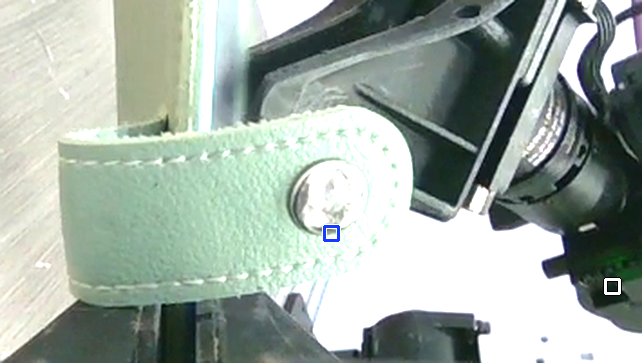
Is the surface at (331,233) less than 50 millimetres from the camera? No.
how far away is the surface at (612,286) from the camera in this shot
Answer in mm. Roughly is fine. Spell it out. Three hundred sixty-four millimetres.
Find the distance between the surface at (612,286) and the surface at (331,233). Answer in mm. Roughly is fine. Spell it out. Three hundred millimetres.
